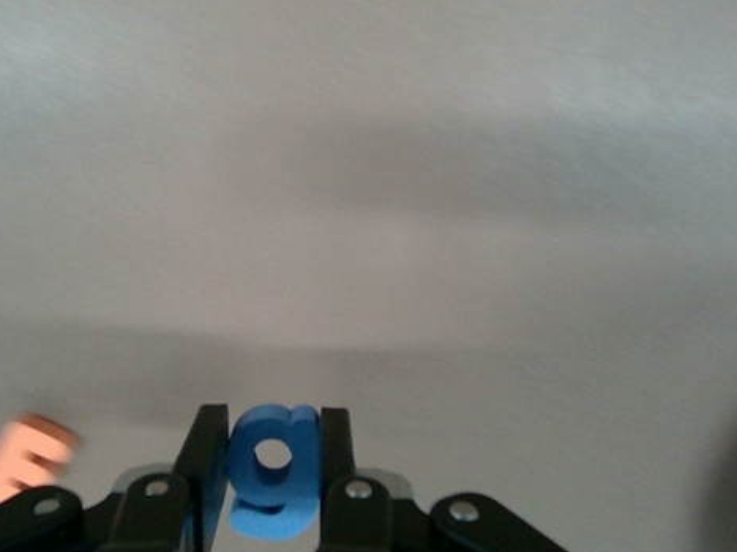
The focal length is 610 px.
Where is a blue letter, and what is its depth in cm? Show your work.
Position in the image: (276, 472)
Edge pixels: (274, 404), (274, 540)
Apparent span = 540 - 404 = 136 px
Actual span: about 3.2 cm
Depth = focal length * actual span / apparent span = 610 * 3.2 / 136 = 14.4 cm
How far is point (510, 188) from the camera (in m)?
0.204
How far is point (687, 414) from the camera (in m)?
0.222
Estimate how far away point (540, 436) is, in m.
0.221
